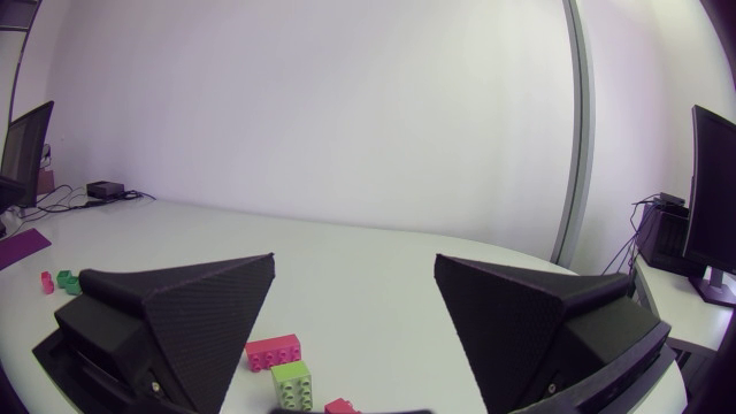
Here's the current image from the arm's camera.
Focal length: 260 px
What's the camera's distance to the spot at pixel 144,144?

Roughly 82.5 centimeters

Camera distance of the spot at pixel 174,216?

Roughly 68.9 centimeters

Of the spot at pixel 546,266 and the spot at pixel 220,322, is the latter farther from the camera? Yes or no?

No

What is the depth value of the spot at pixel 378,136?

Roughly 76.3 centimeters

